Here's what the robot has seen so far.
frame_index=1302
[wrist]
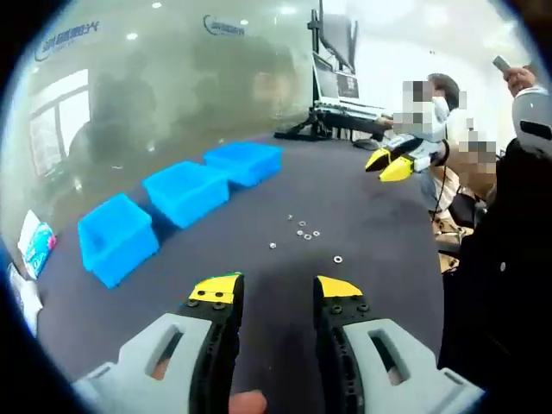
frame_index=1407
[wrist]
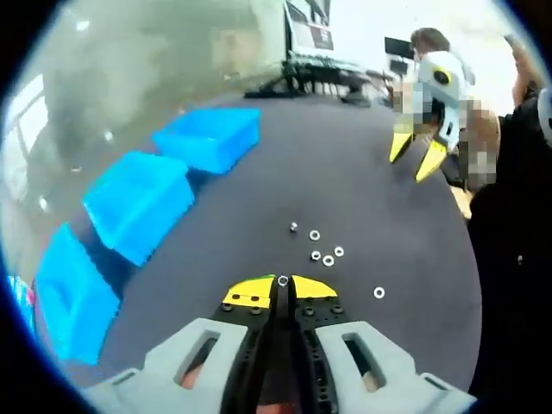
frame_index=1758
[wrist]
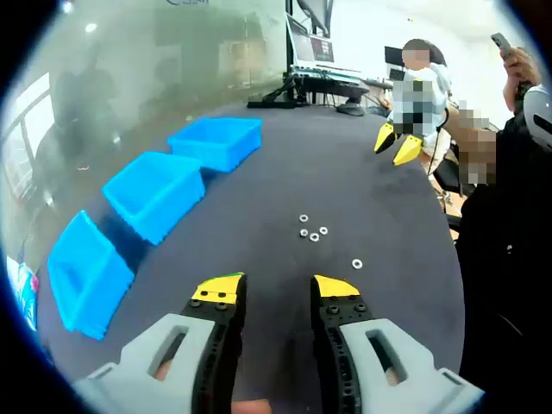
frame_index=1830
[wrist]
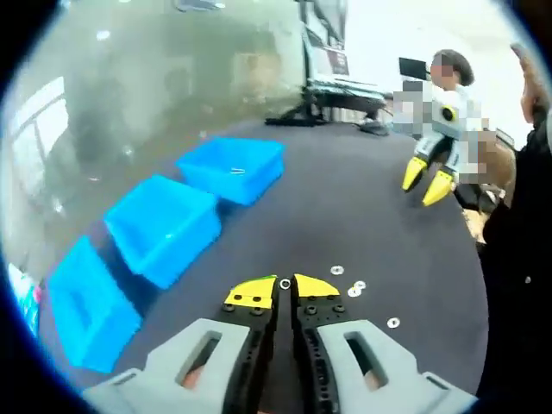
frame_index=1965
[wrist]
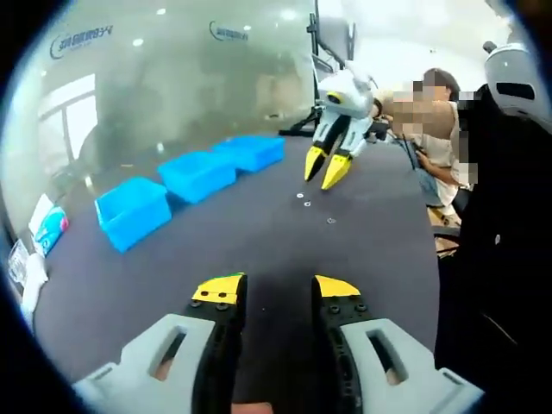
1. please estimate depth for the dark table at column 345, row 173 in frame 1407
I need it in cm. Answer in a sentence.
That's 23.5 centimetres.
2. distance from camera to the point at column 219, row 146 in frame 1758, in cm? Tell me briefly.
Looks like 25.4 centimetres.
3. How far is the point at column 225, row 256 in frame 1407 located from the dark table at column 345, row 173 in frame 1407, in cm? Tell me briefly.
Looks like 18.1 centimetres.
